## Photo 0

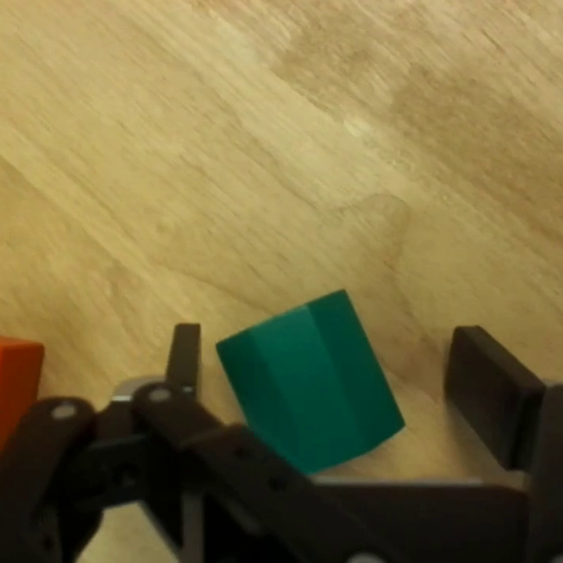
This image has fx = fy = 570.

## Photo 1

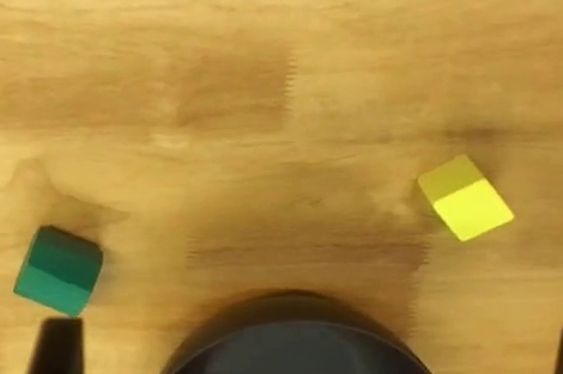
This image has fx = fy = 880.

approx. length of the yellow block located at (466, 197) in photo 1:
0.043 m.
